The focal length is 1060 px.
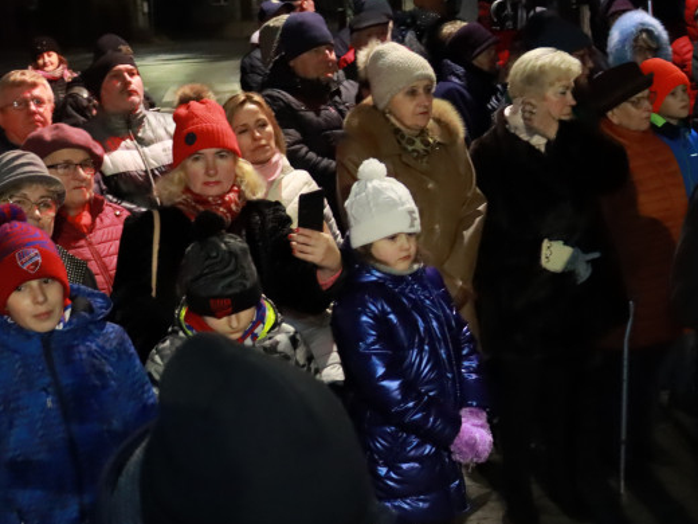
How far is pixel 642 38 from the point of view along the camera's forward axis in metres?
6.74

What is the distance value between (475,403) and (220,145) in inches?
53.4

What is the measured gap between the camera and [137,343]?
381 centimetres

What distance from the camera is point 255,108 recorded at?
476 centimetres

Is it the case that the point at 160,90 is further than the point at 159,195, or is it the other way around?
the point at 160,90

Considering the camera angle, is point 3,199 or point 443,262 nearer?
point 3,199

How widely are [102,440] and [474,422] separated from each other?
1.41 m

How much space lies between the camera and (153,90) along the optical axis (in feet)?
93.0

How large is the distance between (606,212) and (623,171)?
282mm

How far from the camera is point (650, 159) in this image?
5.00 metres

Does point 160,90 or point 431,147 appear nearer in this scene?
point 431,147

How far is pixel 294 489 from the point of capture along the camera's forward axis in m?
1.41

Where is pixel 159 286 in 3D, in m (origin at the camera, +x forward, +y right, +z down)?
(3.87, -0.67, 0.09)

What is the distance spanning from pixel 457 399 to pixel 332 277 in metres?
0.71

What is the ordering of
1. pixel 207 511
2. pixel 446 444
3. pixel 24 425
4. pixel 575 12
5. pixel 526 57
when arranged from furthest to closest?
pixel 575 12, pixel 526 57, pixel 446 444, pixel 24 425, pixel 207 511

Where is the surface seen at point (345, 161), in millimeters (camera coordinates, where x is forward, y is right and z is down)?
(4881, -12, -458)

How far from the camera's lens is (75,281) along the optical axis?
389cm

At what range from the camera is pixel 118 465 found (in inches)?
63.7

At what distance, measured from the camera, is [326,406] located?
58.3 inches

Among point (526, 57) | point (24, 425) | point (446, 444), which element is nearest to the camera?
point (24, 425)

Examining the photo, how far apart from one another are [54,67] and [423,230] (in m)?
4.48

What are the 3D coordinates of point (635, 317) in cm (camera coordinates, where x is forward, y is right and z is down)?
(498, 138, 27)

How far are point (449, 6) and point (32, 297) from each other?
488 inches
